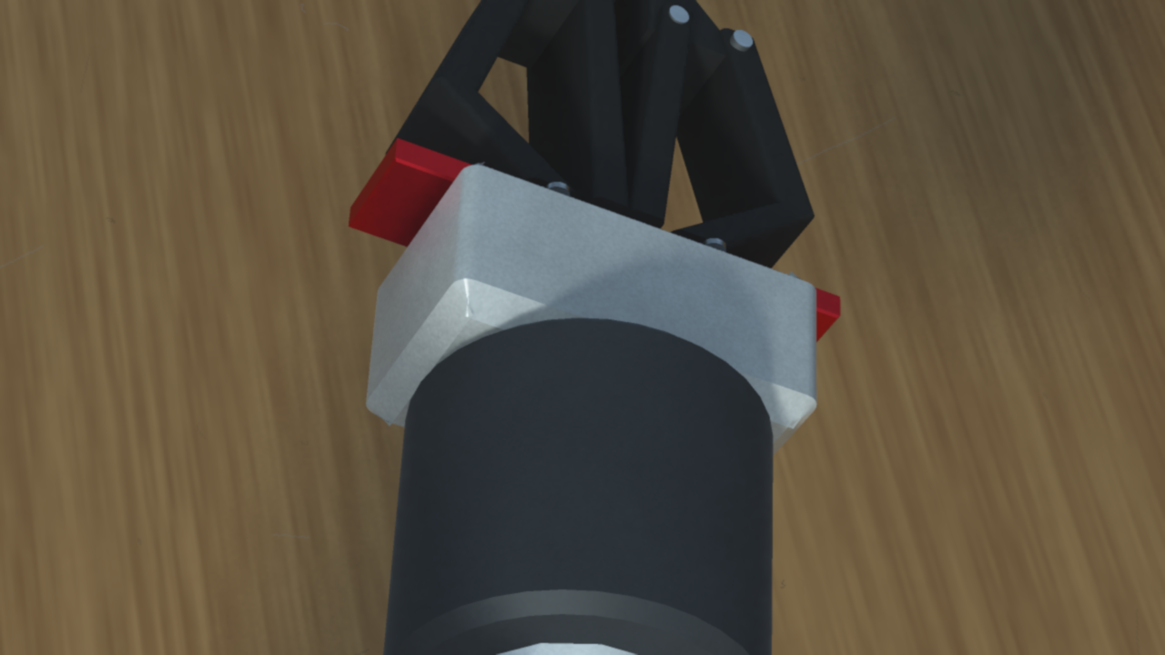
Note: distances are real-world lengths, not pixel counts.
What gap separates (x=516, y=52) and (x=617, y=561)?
0.525ft

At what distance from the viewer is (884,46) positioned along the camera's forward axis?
3.624ft

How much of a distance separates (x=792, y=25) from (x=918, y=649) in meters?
0.243

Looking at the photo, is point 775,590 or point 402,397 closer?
point 402,397

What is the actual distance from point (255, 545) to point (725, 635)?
41.9cm

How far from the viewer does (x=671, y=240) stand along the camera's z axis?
64.9cm

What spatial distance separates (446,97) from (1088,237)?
436mm

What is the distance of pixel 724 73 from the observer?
0.705 meters

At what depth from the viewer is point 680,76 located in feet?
2.262

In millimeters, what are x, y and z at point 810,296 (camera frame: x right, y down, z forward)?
(44, -6, 658)

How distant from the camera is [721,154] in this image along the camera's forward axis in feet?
2.308

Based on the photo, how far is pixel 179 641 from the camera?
3.170ft

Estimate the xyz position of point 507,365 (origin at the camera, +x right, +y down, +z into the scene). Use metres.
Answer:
(-0.014, 0.007, 0.612)

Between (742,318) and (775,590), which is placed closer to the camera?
(742,318)

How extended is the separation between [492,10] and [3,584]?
14.33 inches

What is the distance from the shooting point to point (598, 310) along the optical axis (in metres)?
0.629

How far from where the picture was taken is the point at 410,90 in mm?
1094

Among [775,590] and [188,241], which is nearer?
[775,590]

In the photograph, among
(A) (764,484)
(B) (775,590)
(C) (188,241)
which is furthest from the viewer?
(C) (188,241)

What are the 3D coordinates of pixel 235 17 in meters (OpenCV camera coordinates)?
(-0.114, -0.102, 1.114)

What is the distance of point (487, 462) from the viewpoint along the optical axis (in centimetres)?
59.9

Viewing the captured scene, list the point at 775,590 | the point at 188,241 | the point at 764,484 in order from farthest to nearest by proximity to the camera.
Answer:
the point at 188,241 > the point at 775,590 > the point at 764,484

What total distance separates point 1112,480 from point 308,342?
0.807 feet
